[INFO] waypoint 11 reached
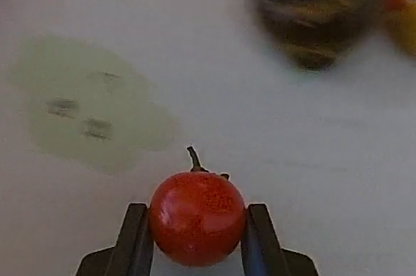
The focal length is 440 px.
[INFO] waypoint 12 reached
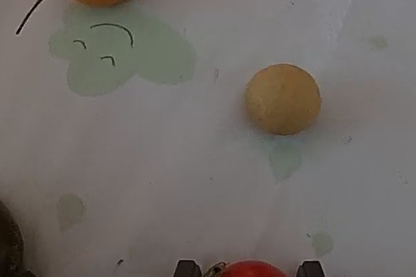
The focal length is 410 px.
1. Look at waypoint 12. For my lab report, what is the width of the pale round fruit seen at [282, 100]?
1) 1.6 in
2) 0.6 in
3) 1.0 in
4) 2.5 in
3
